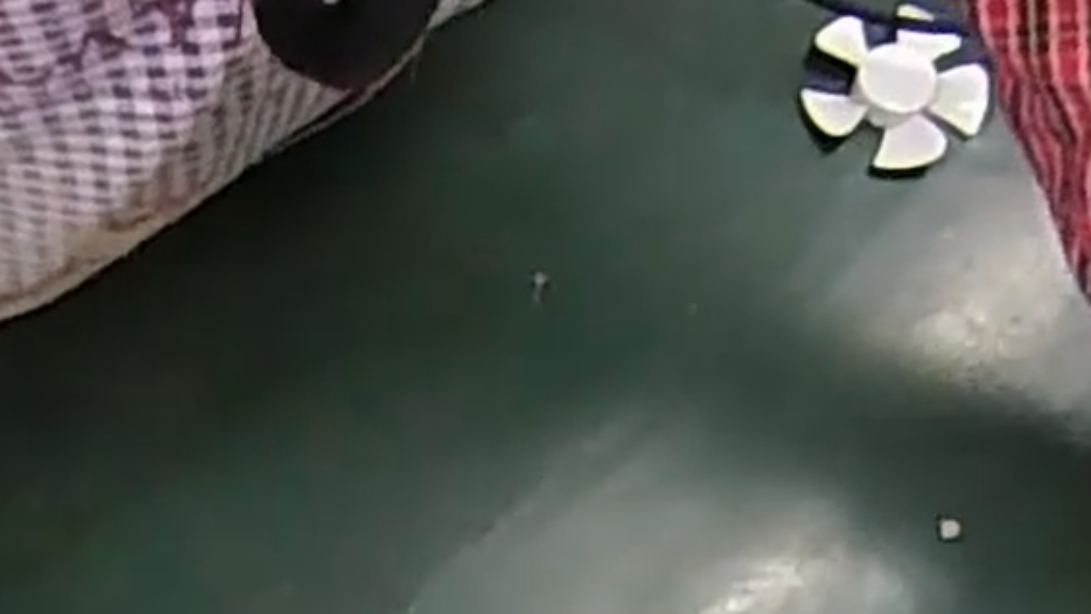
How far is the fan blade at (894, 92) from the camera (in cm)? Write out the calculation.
Edge pixels: (798, 90), (990, 90)
Real span ≈ 7.9 cm
Span in pixels = 990 - 798 = 192 px
Focal length ≈ 1550 px
Distance from the camera = focal length · real span / span in pixels = 1550 · 7.9 / 192 = 63.8 cm
